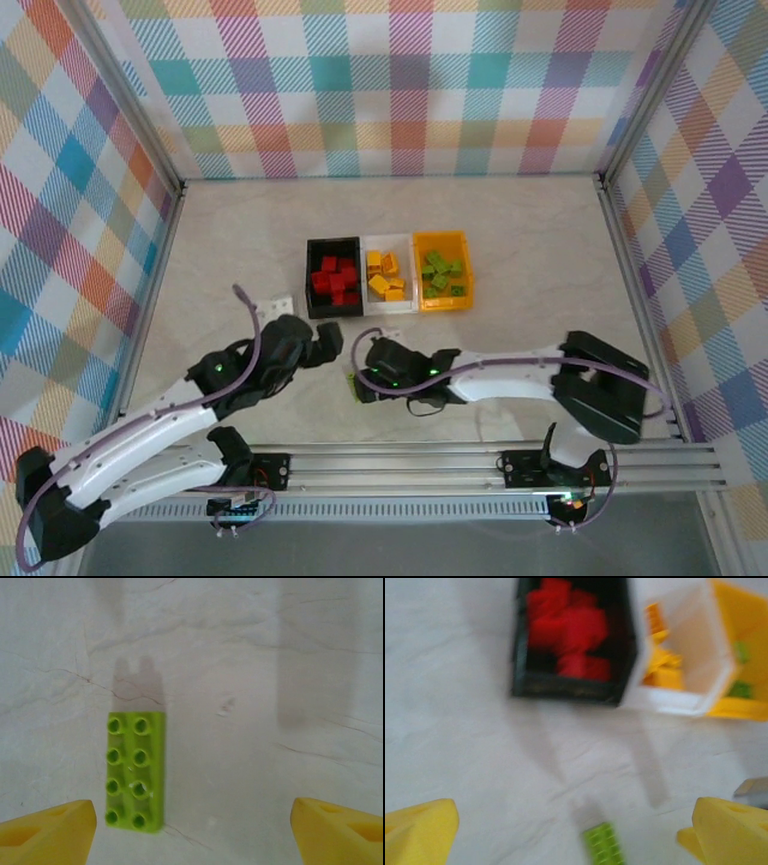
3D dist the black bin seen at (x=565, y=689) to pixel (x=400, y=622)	18 cm.
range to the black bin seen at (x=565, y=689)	24 cm.
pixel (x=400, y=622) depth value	24 cm.
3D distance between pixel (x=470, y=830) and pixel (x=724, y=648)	33 cm.
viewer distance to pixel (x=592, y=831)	23 cm.
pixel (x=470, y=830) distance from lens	20 cm.
